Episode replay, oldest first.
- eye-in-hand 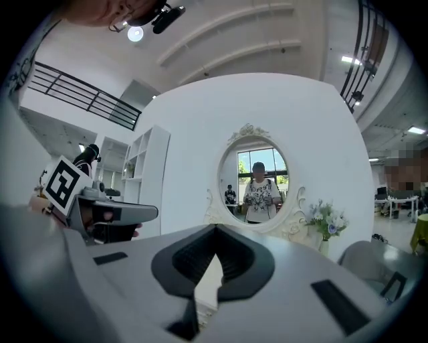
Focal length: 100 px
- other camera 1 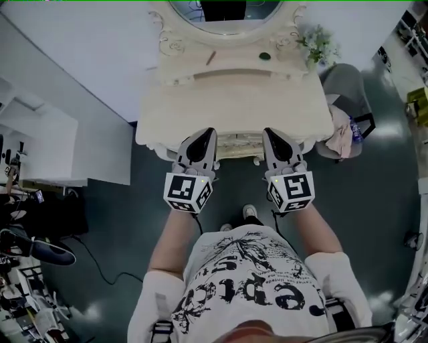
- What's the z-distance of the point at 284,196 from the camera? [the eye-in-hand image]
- 498 millimeters
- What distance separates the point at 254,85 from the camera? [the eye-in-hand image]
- 728 millimeters
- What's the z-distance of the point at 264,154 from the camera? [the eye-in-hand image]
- 603 millimeters
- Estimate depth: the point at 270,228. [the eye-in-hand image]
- 487 millimeters
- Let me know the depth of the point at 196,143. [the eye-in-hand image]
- 901 millimeters
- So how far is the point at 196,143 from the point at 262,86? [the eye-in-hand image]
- 804 millimeters
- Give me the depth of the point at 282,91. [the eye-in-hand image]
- 591 millimeters
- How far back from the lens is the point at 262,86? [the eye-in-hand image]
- 690 millimeters
